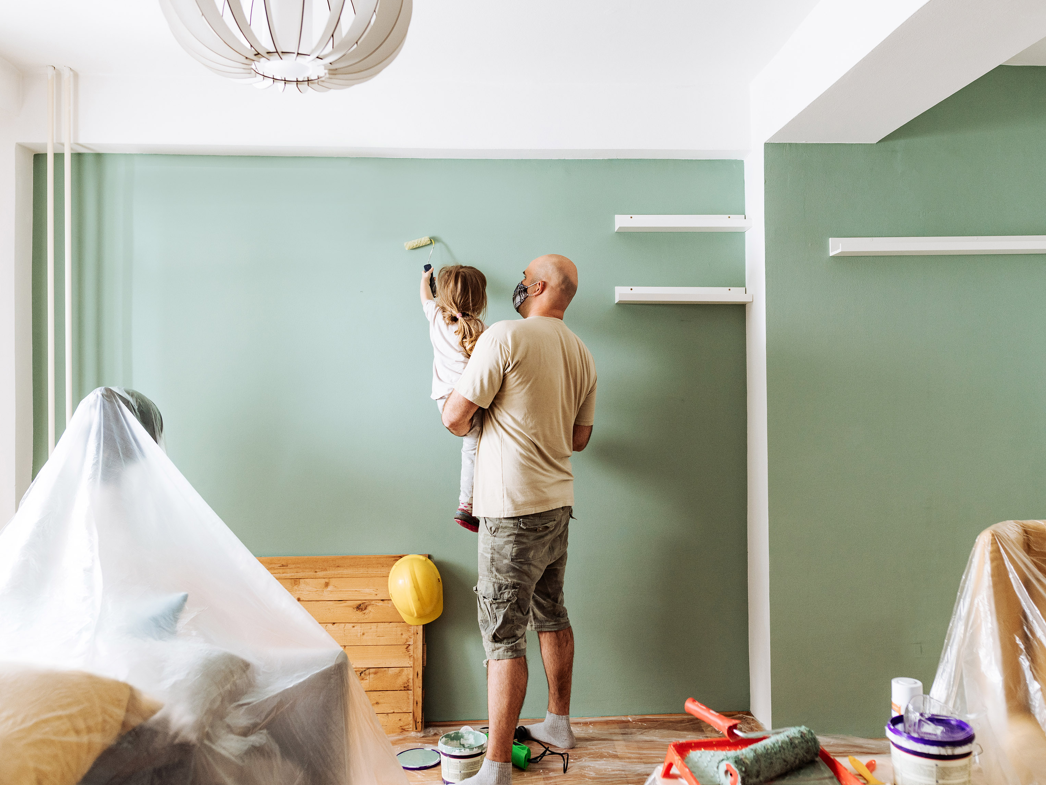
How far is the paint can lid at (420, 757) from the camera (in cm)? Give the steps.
Edges: (398, 761), (440, 755)
Real size: about 13.9 cm
Size in pixels = sqrt((440 - 398)^2 + (761 - 755)^2) = 42 px
Focal length: about 710 px
Distance = focal length * real size / size in pixels = 710 * 13.9 / 42 = 235.0 cm
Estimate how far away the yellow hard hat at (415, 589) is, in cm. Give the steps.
Edges: (415, 554), (415, 625)
Real size: about 24.8 cm
Size in pixels = 625 - 554 = 71 px
Distance = focal length * real size / size in pixels = 710 * 24.8 / 71 = 248.0 cm
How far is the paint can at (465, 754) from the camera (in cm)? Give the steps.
Edges: (463, 726), (463, 780)
Real size: about 16.6 cm
Size in pixels = 780 - 726 = 54 px
Distance = focal length * real size / size in pixels = 710 * 16.6 / 54 = 218.3 cm
